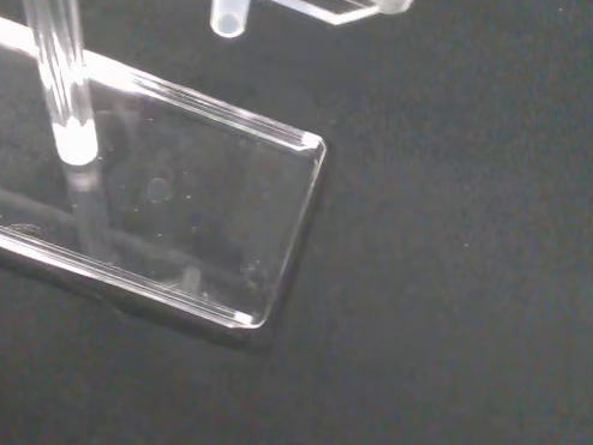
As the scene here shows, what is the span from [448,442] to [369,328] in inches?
2.11

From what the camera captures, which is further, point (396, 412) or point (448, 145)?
point (448, 145)

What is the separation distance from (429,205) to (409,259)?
1.15 inches

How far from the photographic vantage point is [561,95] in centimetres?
37.6

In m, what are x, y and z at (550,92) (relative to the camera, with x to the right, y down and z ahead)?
(0.128, -0.065, 0.375)

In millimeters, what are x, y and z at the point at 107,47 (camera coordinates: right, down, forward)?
(-87, -81, 338)

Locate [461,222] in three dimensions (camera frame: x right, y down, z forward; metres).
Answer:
(0.075, 0.000, 0.334)

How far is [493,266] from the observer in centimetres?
32.8

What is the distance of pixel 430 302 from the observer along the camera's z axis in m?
0.315

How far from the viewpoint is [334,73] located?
356 millimetres

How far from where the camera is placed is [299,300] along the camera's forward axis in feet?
0.998

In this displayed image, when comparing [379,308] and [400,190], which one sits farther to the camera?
[400,190]

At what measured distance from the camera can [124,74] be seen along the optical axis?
33.2 cm

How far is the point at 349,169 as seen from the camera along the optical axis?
33.5cm

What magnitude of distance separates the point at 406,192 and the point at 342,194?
30mm

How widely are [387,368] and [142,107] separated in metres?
0.156

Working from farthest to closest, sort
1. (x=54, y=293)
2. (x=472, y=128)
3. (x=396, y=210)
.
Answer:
1. (x=472, y=128)
2. (x=396, y=210)
3. (x=54, y=293)

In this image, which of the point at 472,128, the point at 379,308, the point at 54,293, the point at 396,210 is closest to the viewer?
the point at 54,293

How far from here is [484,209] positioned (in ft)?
1.114

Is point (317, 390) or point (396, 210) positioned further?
point (396, 210)

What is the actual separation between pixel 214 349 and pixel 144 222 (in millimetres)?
61

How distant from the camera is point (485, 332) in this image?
1.030 feet

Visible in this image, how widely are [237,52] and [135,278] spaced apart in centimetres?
12.4
